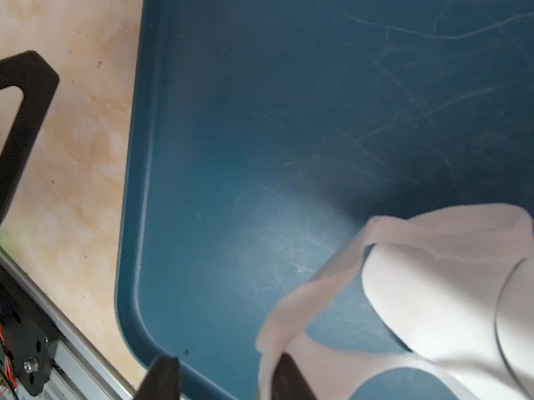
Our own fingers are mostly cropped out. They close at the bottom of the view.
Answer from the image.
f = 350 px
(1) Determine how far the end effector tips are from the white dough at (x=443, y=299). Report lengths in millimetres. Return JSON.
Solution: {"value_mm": 94}
